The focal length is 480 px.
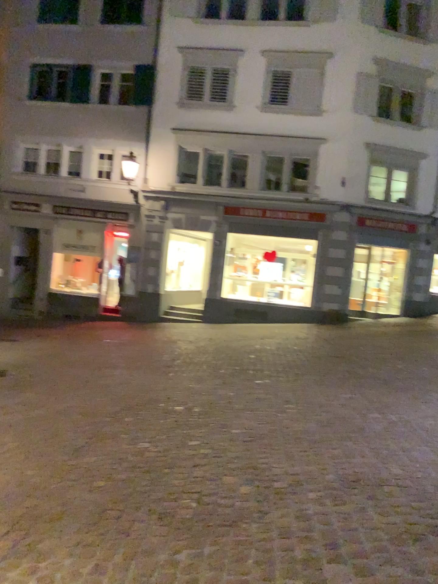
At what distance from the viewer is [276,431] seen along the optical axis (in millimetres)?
4086

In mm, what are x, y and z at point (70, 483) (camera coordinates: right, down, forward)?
(-935, 1256, 3070)

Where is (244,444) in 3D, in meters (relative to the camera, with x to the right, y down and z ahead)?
(0.20, 1.24, 3.76)

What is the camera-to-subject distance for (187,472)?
322 centimetres

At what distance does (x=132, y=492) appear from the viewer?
291cm

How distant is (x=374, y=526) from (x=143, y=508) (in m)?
1.23

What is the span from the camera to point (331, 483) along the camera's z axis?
2.99 metres

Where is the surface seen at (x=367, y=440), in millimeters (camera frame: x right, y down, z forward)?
(1172, 1215, 3803)

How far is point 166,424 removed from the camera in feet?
14.1

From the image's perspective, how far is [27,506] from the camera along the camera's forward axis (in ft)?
9.06

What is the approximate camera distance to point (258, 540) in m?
2.32

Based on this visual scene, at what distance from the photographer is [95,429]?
418 cm

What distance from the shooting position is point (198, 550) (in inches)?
89.1

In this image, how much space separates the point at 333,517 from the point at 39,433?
2606mm
